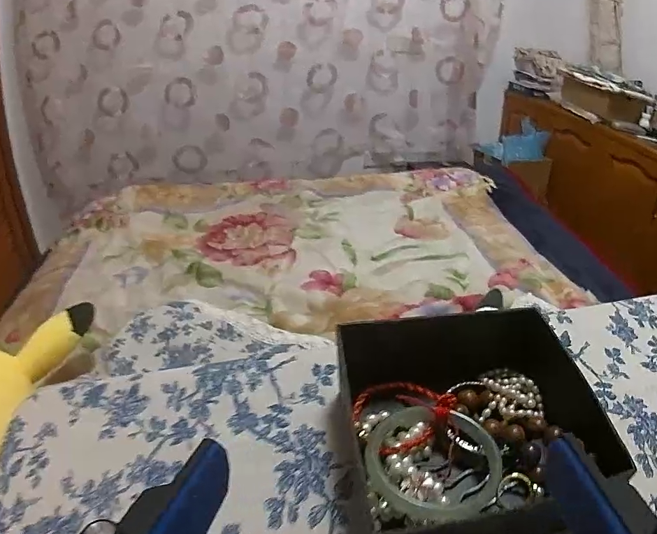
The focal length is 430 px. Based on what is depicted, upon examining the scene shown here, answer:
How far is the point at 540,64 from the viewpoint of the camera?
1.800 m

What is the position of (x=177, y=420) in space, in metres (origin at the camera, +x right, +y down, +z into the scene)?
(-0.102, 0.096, 0.256)

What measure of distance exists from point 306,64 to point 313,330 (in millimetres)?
1512

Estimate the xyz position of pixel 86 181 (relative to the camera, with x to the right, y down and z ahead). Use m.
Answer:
(-1.199, -0.451, 1.856)

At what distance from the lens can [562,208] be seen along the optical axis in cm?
170.2

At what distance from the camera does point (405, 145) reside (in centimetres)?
209.0

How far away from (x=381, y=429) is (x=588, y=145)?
175.0 centimetres

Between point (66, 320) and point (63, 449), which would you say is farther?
point (66, 320)

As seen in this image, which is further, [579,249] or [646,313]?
[579,249]

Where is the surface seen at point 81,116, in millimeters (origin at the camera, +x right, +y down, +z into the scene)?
(-1175, -735, 1701)

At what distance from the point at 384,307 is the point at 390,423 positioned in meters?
0.572

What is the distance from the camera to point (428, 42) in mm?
1831

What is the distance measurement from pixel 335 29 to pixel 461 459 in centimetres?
196.2

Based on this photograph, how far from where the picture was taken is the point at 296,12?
1698mm

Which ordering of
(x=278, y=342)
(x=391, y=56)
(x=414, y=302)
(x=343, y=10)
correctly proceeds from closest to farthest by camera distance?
(x=278, y=342) → (x=414, y=302) → (x=343, y=10) → (x=391, y=56)

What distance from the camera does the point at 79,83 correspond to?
1.622 metres

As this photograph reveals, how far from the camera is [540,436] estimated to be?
20.3cm

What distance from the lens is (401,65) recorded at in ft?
6.169

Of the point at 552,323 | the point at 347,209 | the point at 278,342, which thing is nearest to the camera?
the point at 552,323

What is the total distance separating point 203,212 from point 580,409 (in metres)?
1.173

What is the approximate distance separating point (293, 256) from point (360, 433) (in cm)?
78.5

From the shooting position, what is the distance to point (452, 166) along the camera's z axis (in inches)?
82.38

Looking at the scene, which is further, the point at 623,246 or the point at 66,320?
the point at 623,246
